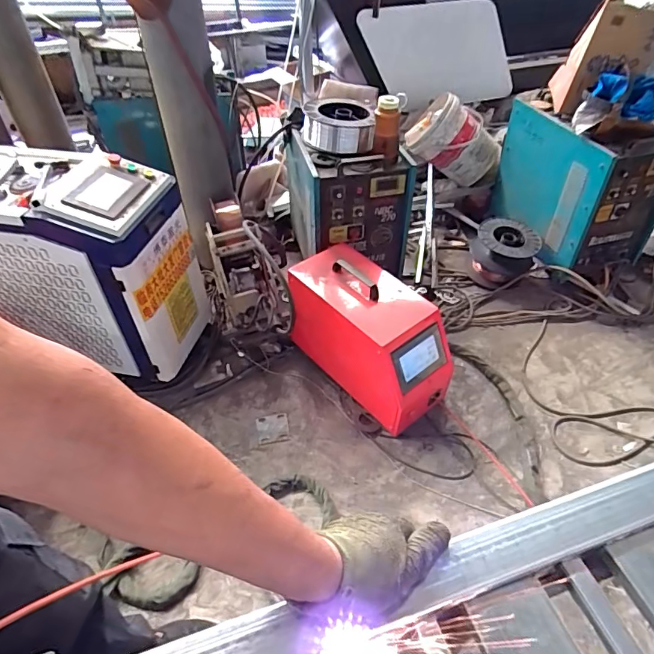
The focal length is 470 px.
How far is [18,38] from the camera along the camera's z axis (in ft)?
6.291

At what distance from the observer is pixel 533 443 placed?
4.945 ft

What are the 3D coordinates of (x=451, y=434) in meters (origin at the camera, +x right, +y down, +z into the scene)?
(0.411, 0.355, 1.564)

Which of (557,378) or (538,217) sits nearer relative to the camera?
(557,378)

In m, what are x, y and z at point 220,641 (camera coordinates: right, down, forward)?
(-0.093, 0.276, 0.415)

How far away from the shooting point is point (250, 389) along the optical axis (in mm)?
1706

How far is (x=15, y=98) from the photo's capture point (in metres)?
1.996

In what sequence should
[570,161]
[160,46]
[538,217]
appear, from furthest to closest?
1. [538,217]
2. [570,161]
3. [160,46]

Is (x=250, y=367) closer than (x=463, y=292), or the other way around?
(x=250, y=367)

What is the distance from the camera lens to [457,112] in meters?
2.223

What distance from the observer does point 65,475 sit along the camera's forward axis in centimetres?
28.0

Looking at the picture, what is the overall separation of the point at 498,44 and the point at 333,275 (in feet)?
5.862

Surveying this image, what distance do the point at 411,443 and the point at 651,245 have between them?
151.2cm

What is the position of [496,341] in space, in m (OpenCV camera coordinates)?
(0.675, 0.059, 1.877)

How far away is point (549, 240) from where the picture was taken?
2014mm

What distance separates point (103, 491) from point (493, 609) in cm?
36.3

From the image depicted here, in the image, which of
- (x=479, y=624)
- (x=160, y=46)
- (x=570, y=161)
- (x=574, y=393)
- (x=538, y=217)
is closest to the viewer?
(x=479, y=624)

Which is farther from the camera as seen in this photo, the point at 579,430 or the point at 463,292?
the point at 463,292

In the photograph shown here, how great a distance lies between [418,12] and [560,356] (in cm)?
183.7

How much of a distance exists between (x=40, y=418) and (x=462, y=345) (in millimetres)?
1738

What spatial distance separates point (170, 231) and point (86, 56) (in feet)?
3.246

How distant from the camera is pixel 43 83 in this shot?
205.0cm

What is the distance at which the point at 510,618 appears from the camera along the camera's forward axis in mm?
432
